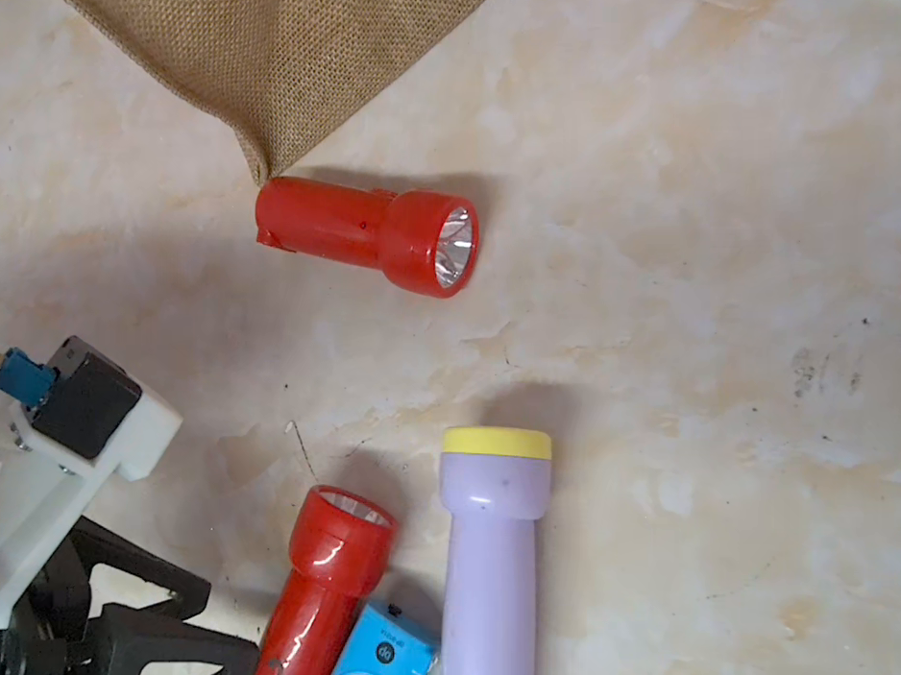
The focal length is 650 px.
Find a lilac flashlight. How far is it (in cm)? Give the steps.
Location: (495, 460)
Endpoints: (445, 598), (535, 598)
Span in pixels = 535 - 445 = 90 px
Actual span: about 3.6 cm
Distance from the camera = focal length * actual span / span in pixels = 650 * 3.6 / 90 = 26.0 cm
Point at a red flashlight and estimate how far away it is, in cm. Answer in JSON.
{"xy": [341, 540], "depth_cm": 28.9}
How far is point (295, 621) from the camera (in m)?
0.29
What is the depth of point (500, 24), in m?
0.35
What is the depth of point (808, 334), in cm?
25.6
